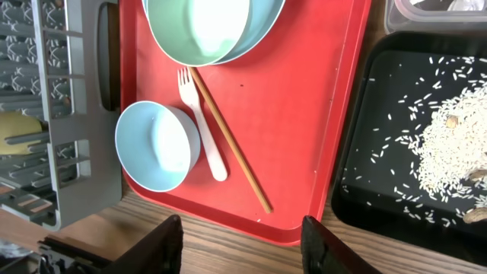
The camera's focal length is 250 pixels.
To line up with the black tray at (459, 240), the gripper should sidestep right.
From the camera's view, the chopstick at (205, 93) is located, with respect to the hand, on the left.
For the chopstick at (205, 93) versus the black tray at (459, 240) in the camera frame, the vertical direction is up.
